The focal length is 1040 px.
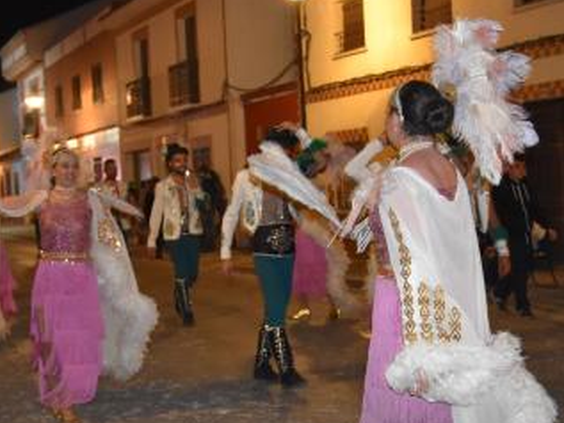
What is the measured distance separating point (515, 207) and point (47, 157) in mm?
5459

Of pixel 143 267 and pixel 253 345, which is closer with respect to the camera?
pixel 253 345

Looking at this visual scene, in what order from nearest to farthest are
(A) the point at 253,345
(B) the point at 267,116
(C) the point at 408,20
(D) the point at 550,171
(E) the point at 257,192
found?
(E) the point at 257,192, (A) the point at 253,345, (D) the point at 550,171, (C) the point at 408,20, (B) the point at 267,116

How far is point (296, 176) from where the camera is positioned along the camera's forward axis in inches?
181

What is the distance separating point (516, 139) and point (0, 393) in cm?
526

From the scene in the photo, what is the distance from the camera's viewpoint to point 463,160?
4617 mm

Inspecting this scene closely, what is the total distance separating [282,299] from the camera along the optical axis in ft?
25.0

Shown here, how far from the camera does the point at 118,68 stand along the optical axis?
3393 cm

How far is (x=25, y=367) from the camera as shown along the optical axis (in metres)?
9.07

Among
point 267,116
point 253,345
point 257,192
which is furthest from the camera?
point 267,116

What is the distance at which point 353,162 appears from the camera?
4812 millimetres

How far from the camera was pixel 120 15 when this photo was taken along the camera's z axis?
31753mm

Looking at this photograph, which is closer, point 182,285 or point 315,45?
point 182,285

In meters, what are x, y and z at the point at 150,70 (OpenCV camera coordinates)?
(-3.93, -4.23, 31.14)

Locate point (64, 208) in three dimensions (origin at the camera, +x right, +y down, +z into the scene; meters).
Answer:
(-1.43, -0.02, 6.87)

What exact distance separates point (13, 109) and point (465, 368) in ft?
190

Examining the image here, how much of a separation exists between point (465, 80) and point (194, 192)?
7.27m

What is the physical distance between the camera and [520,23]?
52.9 ft

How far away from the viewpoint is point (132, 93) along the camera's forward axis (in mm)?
32279

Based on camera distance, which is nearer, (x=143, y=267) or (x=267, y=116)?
(x=143, y=267)

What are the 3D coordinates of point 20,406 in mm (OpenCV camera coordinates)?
(-1875, 1397, 7424)

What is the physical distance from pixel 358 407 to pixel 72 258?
2146 mm

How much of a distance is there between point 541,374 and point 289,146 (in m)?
2.63
